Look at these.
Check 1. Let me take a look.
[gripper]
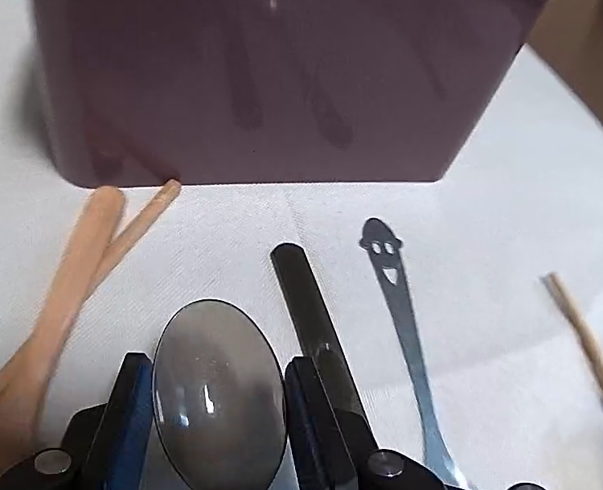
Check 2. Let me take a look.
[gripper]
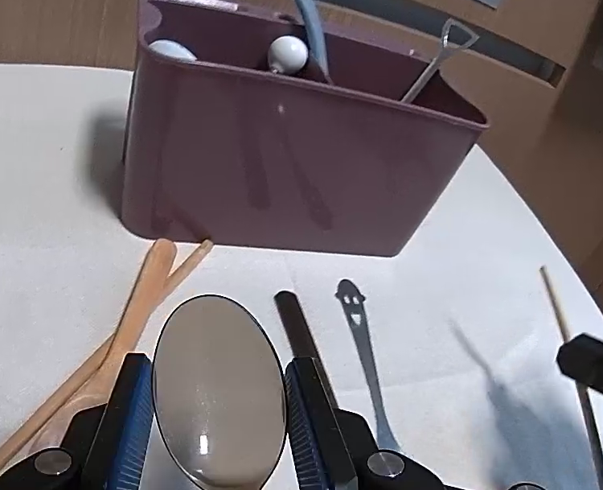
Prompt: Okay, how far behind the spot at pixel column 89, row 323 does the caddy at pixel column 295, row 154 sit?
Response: About 1.2 inches.

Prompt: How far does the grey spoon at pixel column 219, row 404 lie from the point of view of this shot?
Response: Estimated at 4.6 inches.

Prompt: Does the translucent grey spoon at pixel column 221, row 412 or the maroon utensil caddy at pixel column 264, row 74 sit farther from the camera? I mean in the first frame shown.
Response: The maroon utensil caddy, it's more distant.

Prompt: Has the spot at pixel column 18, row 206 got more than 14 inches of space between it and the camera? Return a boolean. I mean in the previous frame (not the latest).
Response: false

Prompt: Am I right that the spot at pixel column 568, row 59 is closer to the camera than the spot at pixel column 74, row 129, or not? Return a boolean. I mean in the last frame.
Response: false

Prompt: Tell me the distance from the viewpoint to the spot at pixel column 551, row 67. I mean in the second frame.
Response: Somewhere near 20.3 inches.

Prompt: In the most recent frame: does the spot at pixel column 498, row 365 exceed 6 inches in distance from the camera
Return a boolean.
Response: true

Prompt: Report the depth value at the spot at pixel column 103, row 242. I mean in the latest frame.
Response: The camera is 9.4 inches from the spot at pixel column 103, row 242.

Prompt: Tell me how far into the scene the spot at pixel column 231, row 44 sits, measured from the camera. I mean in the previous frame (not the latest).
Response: About 5.6 inches.

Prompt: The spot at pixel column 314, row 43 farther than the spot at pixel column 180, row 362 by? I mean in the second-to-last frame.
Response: By about 1.1 inches.

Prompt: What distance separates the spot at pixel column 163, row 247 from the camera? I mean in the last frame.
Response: Roughly 9.4 inches from the viewpoint.

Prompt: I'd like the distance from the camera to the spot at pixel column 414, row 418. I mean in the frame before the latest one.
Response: Roughly 6.0 inches.

